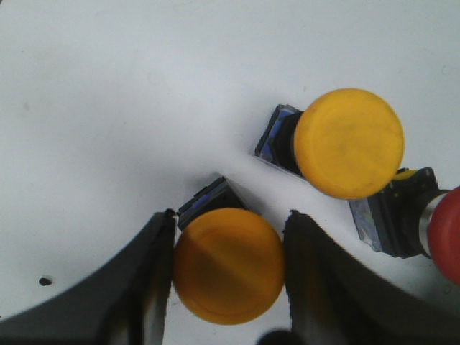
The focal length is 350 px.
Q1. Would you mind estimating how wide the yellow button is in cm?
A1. In reality, the yellow button is 3.7 cm wide.

